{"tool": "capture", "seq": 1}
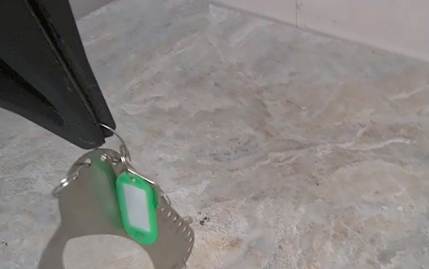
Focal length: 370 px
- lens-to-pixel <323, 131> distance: 455 millimeters.
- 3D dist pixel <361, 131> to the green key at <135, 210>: 325 millimeters.
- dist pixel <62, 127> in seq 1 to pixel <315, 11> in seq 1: 558 millimeters.
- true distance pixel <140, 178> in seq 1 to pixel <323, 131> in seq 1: 305 millimeters.
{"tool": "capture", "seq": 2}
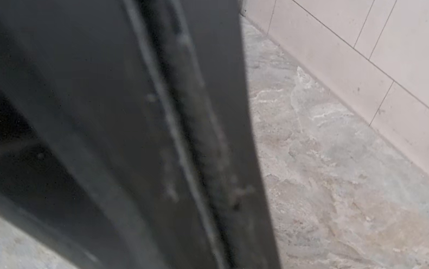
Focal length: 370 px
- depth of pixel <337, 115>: 630 millimeters.
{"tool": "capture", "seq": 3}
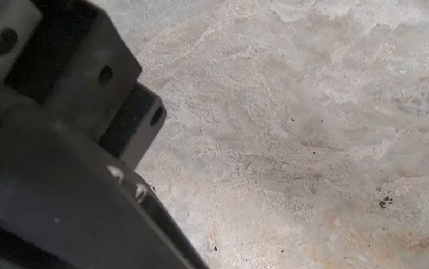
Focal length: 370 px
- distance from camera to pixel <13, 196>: 74 millimeters.
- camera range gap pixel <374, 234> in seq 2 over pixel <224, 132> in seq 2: 380 millimeters.
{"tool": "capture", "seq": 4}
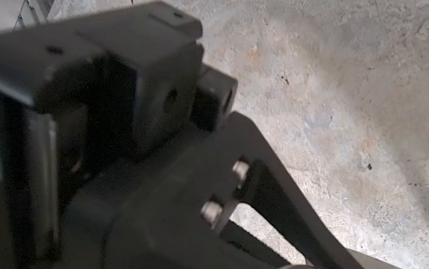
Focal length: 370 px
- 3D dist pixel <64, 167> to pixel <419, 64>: 200 millimeters.
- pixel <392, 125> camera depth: 208 millimeters.
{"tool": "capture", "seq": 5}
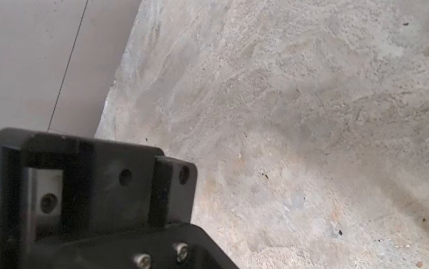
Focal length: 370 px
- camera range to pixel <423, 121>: 214 millimeters.
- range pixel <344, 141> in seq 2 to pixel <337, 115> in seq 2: 69 millimeters.
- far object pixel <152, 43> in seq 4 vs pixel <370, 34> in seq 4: Pixel <370, 34> in seq 4.
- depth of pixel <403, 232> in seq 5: 203 millimeters.
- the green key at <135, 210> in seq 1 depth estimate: 216 millimeters.
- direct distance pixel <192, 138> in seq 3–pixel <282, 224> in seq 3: 127 millimeters.
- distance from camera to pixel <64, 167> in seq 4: 74 millimeters.
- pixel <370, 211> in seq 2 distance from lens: 465 millimeters.
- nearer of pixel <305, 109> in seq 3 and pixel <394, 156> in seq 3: Pixel <394, 156> in seq 3.
